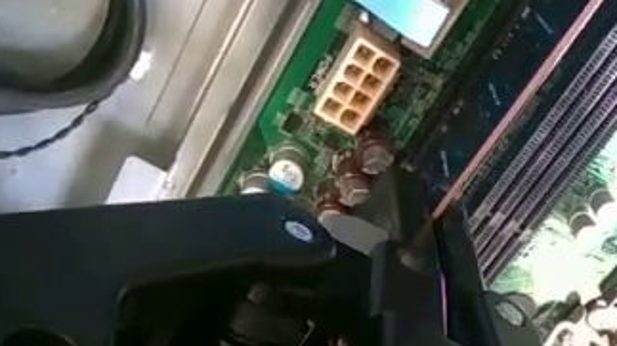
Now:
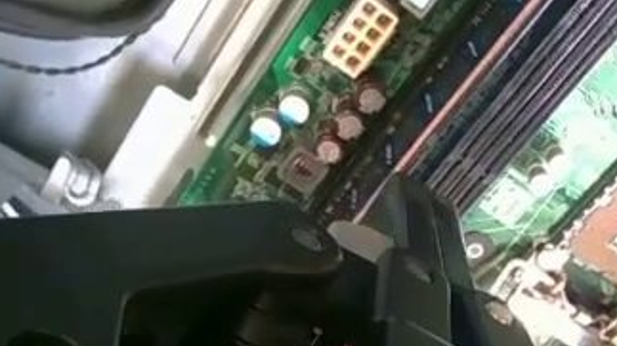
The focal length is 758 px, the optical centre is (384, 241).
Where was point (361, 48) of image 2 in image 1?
[359, 100]
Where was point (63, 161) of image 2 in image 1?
hidden
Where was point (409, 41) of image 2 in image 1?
[417, 82]
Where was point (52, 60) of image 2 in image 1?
[4, 139]
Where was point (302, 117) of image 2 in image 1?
[297, 184]
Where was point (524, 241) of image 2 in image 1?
[571, 300]
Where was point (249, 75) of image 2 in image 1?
[233, 134]
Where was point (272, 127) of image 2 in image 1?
hidden
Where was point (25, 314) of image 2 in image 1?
on the gripper
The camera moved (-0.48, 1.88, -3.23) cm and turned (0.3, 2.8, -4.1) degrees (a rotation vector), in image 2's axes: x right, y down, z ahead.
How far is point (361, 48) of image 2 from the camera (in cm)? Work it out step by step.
In image 1: (359, 100)
Lens distortion: small
Without the rotation = (359, 100) rotated by (-0.3, -2.8, 4.1) degrees = (332, 101)
Shift in y = 101 − 48 = 53 px
Pixels from centre = 101 − 241 = -140 px
Depth = (focal length × move down − pixels from centre × move ahead) ÷ shift = (758 × 1.88 − (-140) × (-3.23)) ÷ 53 = (1425.04 − 452.2) ÷ 53 = 972.84 ÷ 53 = 18.4 cm
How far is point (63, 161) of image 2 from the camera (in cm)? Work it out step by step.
In image 1: hidden, so can't triangulate
Depth ≈ 19.9 cm
